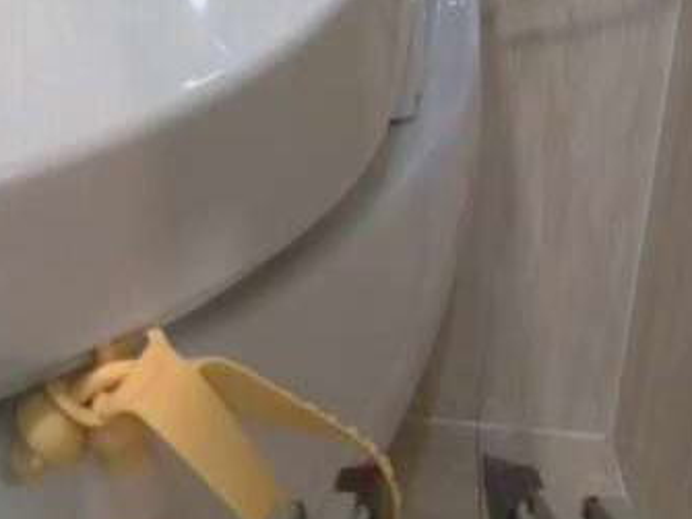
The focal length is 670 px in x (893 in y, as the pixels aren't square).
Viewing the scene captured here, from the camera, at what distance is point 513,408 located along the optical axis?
826 mm

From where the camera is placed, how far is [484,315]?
2.640 ft

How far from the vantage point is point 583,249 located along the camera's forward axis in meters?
0.767

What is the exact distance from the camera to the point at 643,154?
731mm

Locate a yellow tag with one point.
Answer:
[197,429]

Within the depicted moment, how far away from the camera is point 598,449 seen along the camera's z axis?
810 millimetres

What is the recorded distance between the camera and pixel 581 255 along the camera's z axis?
770 millimetres

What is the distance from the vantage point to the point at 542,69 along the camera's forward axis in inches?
29.01

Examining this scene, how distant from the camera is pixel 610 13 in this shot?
71.1 cm
